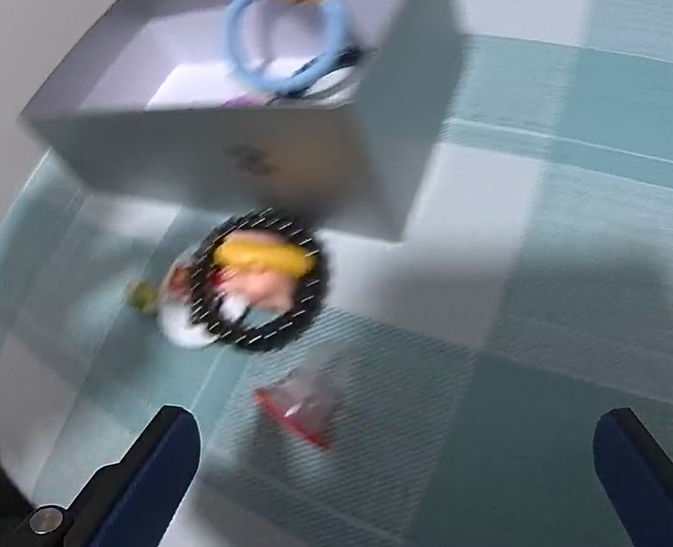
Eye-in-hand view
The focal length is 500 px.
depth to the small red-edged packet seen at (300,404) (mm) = 152
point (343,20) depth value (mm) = 189
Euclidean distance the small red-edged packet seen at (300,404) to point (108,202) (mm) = 155
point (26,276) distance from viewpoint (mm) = 235
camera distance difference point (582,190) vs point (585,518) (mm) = 45
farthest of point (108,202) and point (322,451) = point (108,202)
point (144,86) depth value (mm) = 262
